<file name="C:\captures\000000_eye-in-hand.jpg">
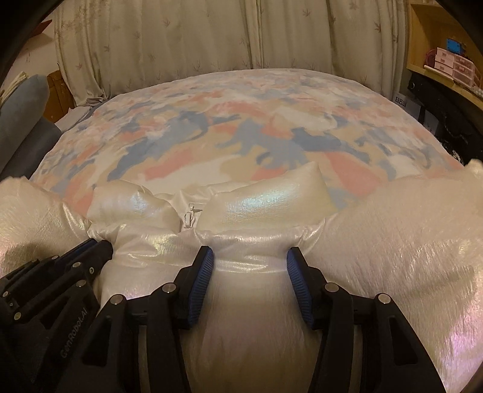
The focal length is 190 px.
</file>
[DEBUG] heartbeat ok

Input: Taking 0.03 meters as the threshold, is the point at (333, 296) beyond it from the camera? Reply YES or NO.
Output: YES.
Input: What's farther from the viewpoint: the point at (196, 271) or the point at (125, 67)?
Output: The point at (125, 67).
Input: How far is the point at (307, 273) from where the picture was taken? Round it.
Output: About 0.09 meters.
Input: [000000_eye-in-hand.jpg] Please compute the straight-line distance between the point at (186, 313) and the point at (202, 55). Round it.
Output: About 1.27 meters.
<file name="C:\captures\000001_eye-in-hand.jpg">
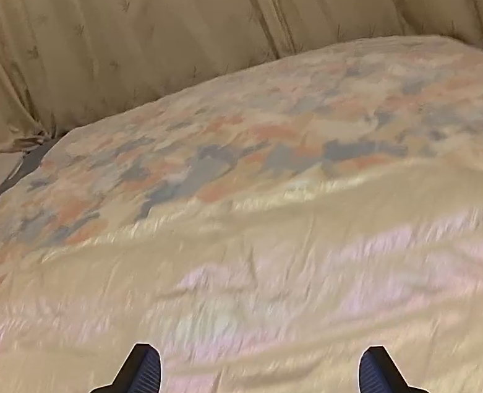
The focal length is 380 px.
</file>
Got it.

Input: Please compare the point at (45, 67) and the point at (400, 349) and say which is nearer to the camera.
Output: The point at (400, 349).
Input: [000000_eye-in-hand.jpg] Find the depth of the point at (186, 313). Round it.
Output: About 0.06 meters.
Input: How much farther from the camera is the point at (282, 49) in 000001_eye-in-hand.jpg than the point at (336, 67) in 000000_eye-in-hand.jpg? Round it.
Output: 0.65 meters.
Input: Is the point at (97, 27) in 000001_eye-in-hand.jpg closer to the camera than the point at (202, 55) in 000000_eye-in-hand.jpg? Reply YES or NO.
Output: NO.
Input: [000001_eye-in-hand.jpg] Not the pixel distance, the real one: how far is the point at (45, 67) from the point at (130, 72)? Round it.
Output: About 0.45 meters.
